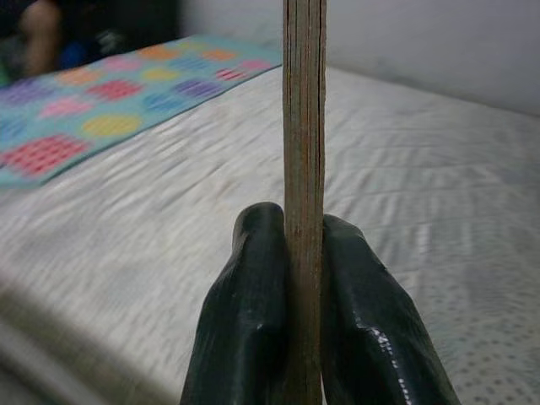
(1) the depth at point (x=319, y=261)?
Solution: Around 7.5 cm.
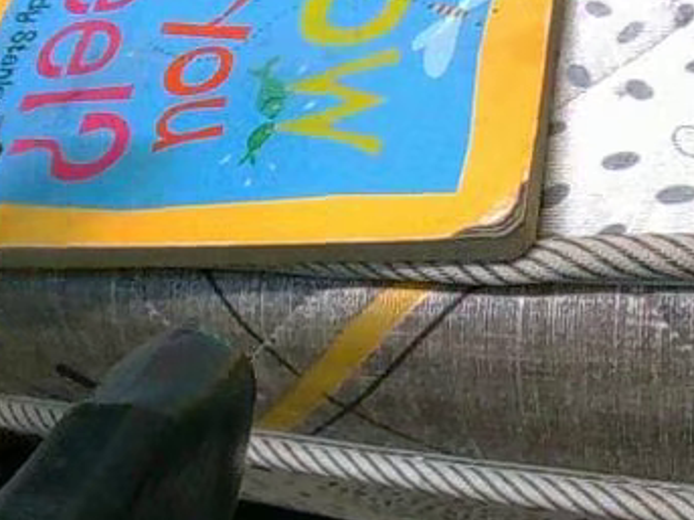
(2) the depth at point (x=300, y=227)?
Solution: Around 19.7 cm.
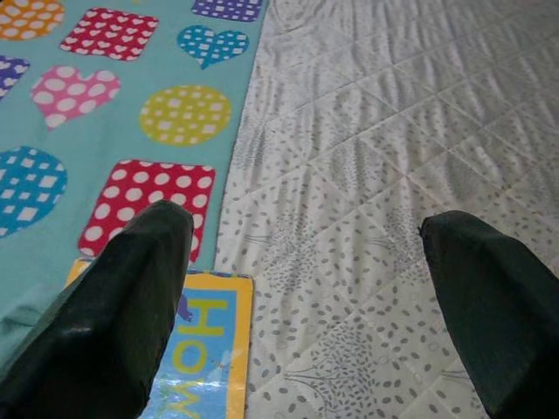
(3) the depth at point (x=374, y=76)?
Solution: Around 64.1 cm.
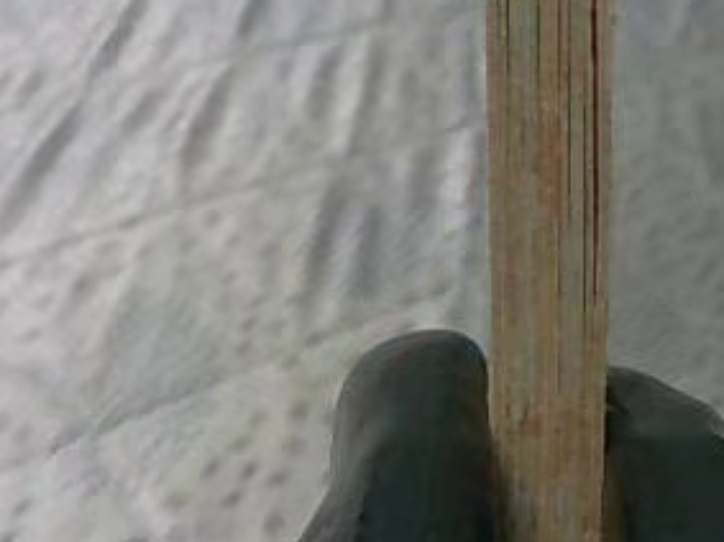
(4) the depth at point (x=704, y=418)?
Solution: Around 7.9 cm.
